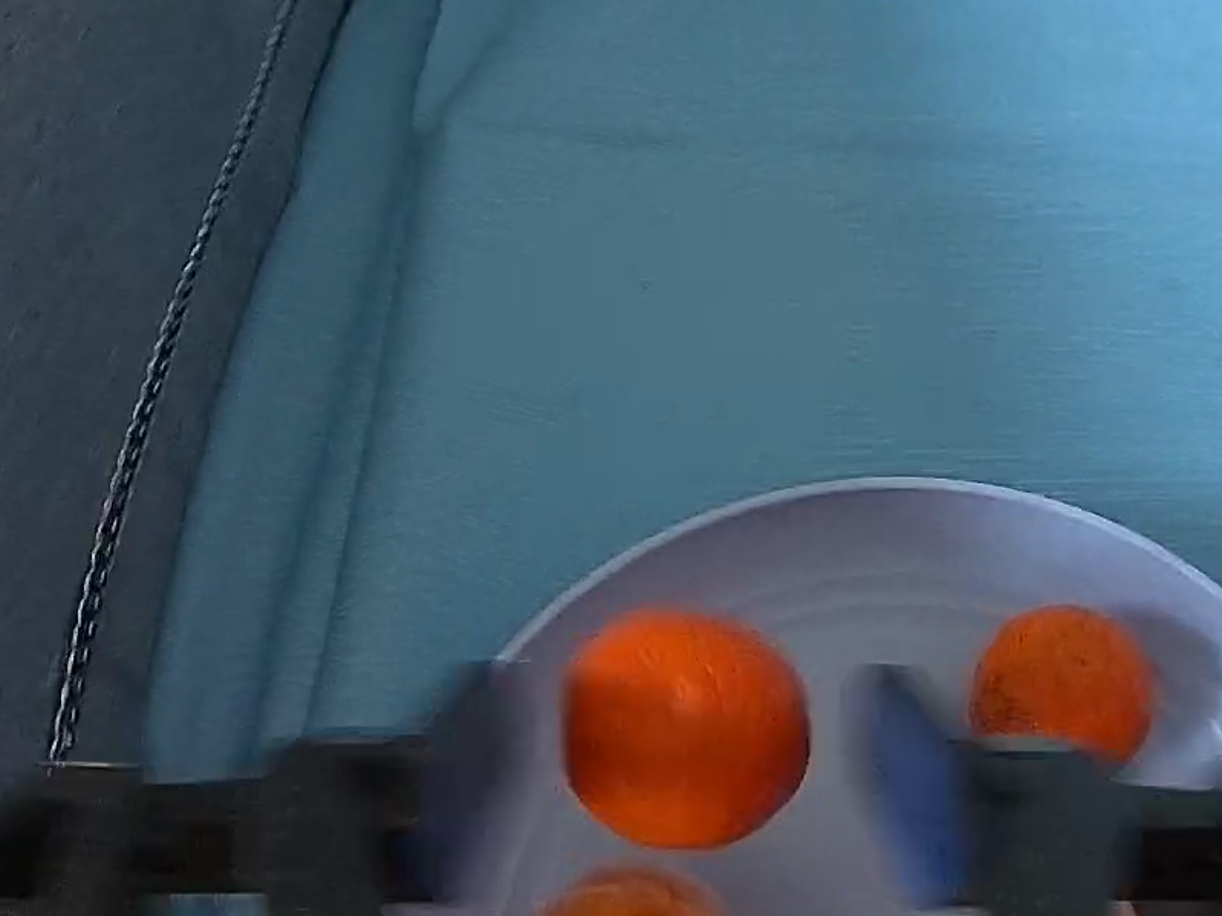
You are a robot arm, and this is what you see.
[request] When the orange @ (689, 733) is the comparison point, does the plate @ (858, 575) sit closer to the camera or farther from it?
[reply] farther
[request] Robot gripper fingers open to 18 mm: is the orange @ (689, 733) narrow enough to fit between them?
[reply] no
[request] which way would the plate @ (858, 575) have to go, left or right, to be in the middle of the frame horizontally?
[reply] left
